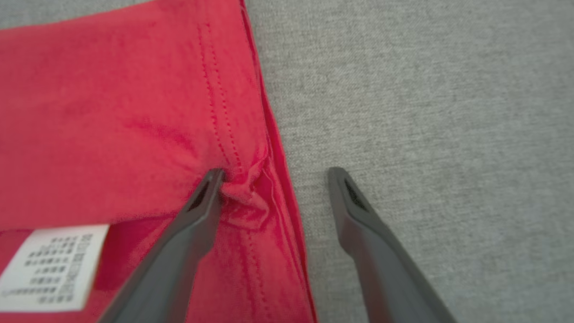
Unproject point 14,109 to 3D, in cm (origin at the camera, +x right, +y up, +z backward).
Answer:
(-11.2, 2.1, -9.7)

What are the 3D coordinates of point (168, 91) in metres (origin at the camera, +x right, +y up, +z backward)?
(-0.046, 0.027, -0.100)

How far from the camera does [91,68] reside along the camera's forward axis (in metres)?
0.102

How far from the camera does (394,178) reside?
0.328 ft

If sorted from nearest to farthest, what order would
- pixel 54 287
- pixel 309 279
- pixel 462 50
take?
pixel 54 287 → pixel 309 279 → pixel 462 50

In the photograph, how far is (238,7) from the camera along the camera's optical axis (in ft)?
0.333

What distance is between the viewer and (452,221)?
3.83 inches

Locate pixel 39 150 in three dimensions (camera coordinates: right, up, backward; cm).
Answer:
(-9.6, 0.4, -9.4)

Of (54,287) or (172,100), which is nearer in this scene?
(54,287)

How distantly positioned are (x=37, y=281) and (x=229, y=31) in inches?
4.04

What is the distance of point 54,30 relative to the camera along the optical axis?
104 mm

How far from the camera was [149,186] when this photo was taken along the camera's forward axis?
9.4cm

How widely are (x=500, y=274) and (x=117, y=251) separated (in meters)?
0.134

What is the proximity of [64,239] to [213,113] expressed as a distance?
6.5 centimetres

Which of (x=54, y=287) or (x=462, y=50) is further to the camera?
(x=462, y=50)

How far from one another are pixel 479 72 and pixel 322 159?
7.5 centimetres

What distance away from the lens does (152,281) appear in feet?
0.200

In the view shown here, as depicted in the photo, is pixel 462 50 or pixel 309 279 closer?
pixel 309 279

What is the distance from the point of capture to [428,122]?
0.106 m

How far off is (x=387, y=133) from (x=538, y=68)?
0.073 meters

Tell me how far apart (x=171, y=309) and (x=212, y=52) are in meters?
0.086

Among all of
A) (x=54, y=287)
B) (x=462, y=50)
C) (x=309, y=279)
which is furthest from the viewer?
(x=462, y=50)

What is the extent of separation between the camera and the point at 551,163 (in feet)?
0.344
